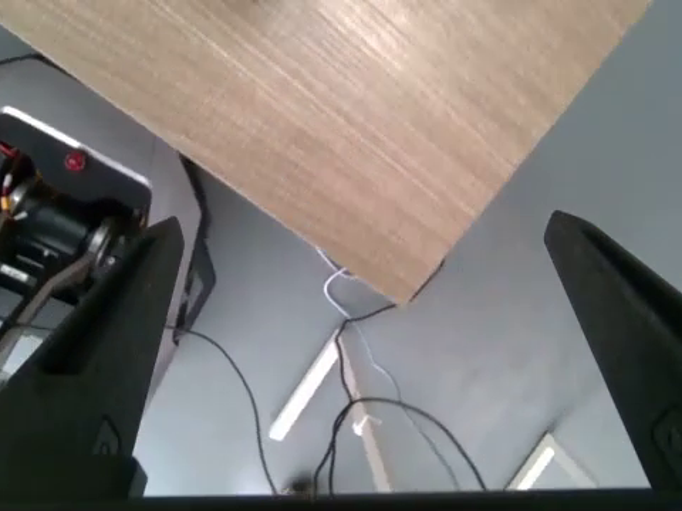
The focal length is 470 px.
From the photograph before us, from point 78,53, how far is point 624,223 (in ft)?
4.138

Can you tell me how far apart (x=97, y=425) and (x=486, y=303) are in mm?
1183

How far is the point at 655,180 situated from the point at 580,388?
0.592 m

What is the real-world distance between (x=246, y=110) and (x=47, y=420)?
10.11 inches

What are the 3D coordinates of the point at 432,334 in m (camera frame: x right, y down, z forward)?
(0.231, 0.201, 1.184)

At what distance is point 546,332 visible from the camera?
1243 mm

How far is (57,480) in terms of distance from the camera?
0.062m

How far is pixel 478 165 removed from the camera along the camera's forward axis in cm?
33.2

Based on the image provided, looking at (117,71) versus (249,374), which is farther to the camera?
(249,374)

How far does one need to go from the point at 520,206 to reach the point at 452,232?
864 millimetres

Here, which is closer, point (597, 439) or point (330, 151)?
point (330, 151)

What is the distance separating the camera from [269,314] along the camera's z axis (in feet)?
3.681

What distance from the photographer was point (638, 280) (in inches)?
3.67

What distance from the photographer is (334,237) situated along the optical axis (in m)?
0.328

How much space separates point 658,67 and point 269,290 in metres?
1.049

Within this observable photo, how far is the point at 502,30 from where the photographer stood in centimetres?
30.9

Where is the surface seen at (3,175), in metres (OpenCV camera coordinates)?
(-0.560, -0.133, 0.739)

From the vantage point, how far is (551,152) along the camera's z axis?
1.099 meters

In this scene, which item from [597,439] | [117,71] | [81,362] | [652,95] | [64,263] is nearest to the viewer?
[81,362]

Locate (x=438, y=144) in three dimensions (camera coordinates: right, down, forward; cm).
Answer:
(6.7, -7.7, 32.2)

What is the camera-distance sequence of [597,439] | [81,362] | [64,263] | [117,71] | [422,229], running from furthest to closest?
1. [597,439]
2. [64,263]
3. [422,229]
4. [117,71]
5. [81,362]

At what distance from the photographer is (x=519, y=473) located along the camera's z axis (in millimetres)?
1389

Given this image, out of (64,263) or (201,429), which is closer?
(64,263)
